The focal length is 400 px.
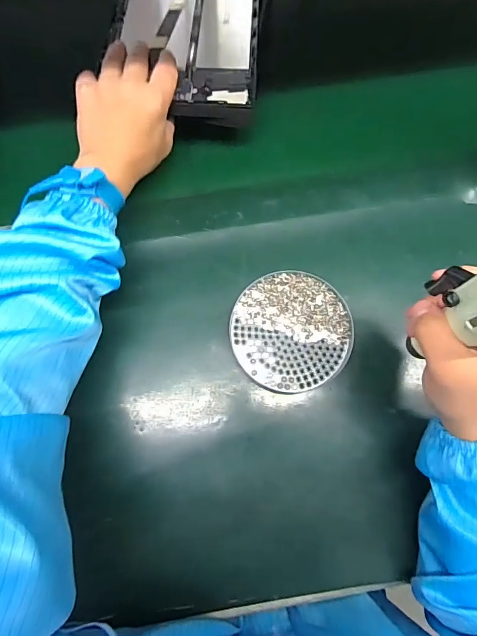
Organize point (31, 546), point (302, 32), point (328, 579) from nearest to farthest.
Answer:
point (31, 546) → point (328, 579) → point (302, 32)

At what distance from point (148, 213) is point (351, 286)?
0.218 metres

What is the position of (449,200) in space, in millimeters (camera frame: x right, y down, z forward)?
(224, -125, 426)

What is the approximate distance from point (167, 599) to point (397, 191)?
43.7 cm

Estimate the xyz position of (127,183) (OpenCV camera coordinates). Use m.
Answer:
(-0.098, -0.120, 0.357)

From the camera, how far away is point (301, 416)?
382mm

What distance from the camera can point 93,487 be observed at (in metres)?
0.350

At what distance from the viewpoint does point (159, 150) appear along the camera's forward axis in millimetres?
383

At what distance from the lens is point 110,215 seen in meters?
0.336

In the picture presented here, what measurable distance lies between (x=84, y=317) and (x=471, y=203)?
1.331 ft

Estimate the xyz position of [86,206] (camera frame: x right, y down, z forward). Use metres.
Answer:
(-0.120, -0.089, 0.318)

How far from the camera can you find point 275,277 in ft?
1.266

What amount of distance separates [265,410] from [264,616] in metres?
0.173

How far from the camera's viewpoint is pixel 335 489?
0.369 meters

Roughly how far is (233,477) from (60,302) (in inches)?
8.51

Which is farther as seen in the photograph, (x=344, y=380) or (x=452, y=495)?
(x=344, y=380)

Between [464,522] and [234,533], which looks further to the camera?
[234,533]

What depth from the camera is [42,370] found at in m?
0.271

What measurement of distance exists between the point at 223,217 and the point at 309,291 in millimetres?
120

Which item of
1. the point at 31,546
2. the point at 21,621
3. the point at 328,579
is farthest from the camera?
the point at 328,579

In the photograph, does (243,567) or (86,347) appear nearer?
(86,347)

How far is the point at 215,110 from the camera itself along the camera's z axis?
0.369 metres

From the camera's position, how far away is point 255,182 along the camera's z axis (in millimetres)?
421
